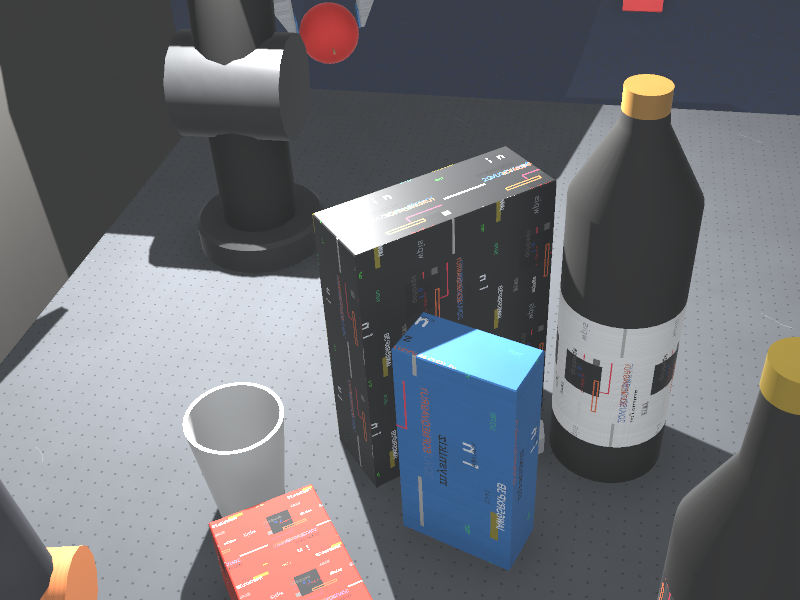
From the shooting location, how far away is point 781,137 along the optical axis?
44.81 inches

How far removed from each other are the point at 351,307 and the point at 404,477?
130 millimetres

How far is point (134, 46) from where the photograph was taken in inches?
47.10

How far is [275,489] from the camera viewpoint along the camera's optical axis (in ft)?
2.296

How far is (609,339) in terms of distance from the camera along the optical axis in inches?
25.47

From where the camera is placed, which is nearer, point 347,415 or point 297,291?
point 347,415

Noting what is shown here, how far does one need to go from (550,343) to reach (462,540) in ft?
0.800

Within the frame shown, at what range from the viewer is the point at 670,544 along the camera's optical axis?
1.571 feet

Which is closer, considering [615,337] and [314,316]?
[615,337]

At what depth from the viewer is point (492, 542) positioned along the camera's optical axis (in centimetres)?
66.5

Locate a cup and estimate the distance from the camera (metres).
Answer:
(237,429), 0.722 metres

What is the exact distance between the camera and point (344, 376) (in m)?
0.710

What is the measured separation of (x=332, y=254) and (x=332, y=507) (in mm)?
209

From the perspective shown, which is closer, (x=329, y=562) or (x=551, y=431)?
(x=329, y=562)

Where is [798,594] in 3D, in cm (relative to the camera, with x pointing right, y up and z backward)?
(18.2, -13.4, -43.4)

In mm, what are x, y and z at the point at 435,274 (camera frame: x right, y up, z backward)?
(24, 17, -650)

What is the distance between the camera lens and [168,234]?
3.393 feet

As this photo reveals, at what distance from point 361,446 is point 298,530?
0.119 meters
